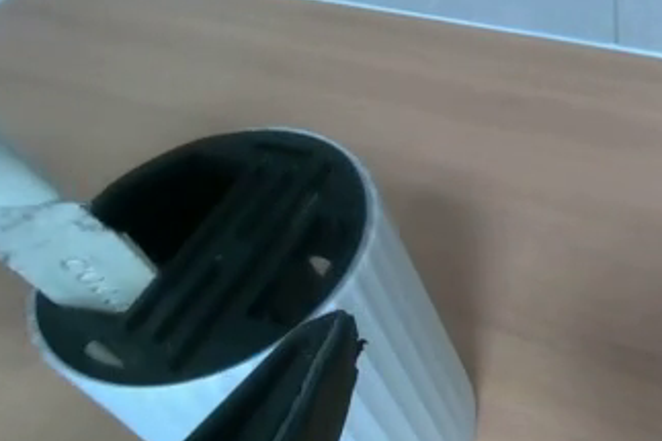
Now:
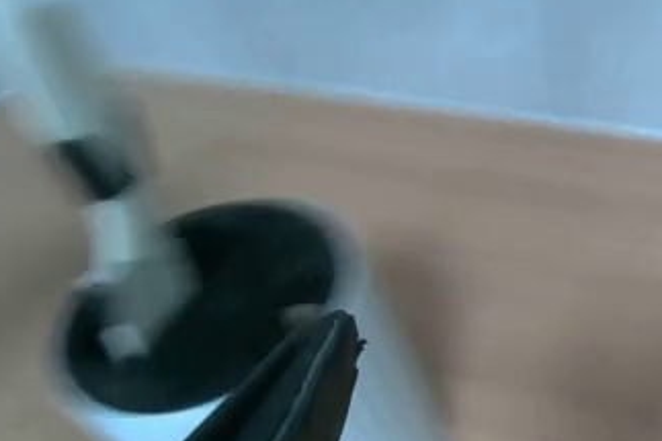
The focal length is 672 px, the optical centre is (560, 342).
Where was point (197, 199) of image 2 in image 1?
[210, 120]
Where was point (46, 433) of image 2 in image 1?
[53, 368]
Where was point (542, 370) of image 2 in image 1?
[574, 323]
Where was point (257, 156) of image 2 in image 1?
[273, 74]
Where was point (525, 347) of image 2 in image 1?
[557, 297]
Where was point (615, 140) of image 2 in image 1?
out of view
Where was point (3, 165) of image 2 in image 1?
[9, 74]
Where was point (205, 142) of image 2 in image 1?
[220, 56]
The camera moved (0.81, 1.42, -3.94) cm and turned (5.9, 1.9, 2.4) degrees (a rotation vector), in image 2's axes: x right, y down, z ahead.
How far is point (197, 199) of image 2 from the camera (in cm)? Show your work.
Same point in image 1: (210, 120)
Lens distortion: small
With the camera's turn undone = (210, 120) rotated by (-5.9, -1.9, -2.4) degrees = (184, 206)
Shift in x = 184 − 197 = -13 px
Pixels from centre = 184 − 560 = -376 px
Depth = (focal length × move right − pixels from centre × move ahead) ÷ shift = (672 × 0.81 − (-376) × (-3.94)) ÷ (-13) = (544.32 − 1481.44) ÷ (-13) = -937.12 ÷ (-13) = 72.1 cm
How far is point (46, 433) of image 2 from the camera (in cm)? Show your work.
Same point in image 1: (53, 368)
Lens distortion: small
With the camera's turn undone = (53, 368) rotated by (-5.9, -1.9, -2.4) degrees = (14, 462)
Shift in x = 14 − 46 = -32 px
Pixels from centre = 14 − 560 = -546 px
Depth = (focal length × move right − pixels from centre × move ahead) ÷ shift = (672 × 0.81 − (-546) × (-3.94)) ÷ (-32) = (544.32 − 2151.24) ÷ (-32) = -1606.92 ÷ (-32) = 50.2 cm
